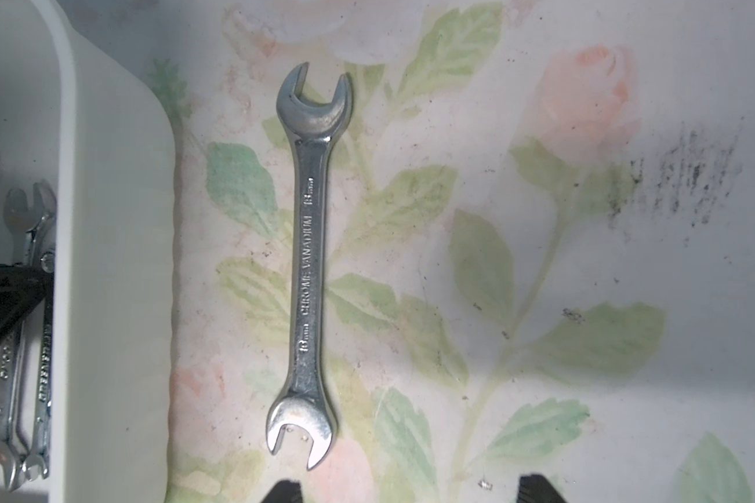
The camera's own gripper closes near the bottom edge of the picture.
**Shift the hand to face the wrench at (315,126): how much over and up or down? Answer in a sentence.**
Lining the jaws up with the wrench at (315,126) requires a translation of 1.6 inches to the left and 2.4 inches up.

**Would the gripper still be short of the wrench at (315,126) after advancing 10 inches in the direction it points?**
no

